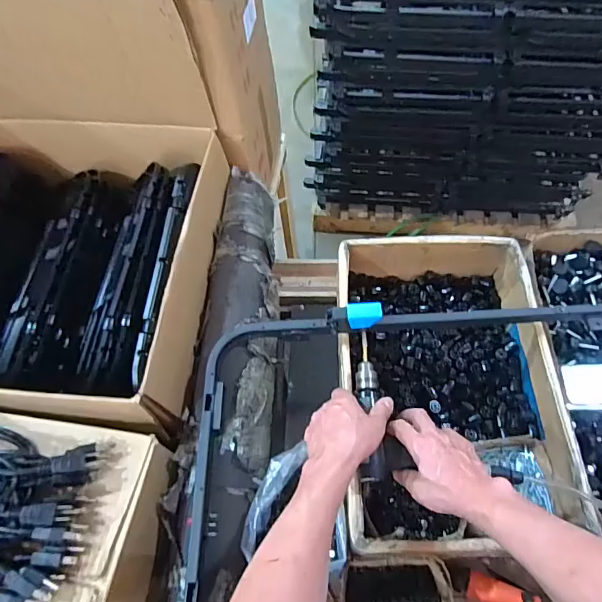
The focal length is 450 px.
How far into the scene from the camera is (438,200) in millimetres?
1734

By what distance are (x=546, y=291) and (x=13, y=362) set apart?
3.205 feet

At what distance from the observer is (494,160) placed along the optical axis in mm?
1626

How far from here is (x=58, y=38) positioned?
78.2cm

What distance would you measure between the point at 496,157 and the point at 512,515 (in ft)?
4.853

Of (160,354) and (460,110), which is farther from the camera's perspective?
(460,110)

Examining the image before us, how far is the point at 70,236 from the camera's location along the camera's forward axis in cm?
86.8

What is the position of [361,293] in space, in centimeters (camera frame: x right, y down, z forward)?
(12.7, -1.4, 90.8)

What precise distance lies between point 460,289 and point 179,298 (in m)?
0.555

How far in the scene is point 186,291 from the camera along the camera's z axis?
74.4 cm

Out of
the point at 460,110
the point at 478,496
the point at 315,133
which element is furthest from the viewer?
the point at 315,133

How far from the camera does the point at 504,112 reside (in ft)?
4.381

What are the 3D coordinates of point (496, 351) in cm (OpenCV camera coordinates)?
(37.4, 9.7, 82.2)

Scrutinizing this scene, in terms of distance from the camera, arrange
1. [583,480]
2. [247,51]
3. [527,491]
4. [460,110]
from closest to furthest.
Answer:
[583,480], [527,491], [247,51], [460,110]

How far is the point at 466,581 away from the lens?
71.3 cm

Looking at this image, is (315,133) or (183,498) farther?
(315,133)

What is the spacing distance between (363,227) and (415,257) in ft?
3.264

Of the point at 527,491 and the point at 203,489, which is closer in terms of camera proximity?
the point at 203,489

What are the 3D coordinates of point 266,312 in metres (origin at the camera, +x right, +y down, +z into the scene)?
(-0.057, 0.021, 0.774)

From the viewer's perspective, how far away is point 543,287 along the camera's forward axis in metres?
0.861

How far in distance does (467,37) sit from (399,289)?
30.86 inches

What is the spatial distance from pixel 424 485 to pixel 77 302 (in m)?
0.679

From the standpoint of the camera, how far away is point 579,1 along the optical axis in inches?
60.88
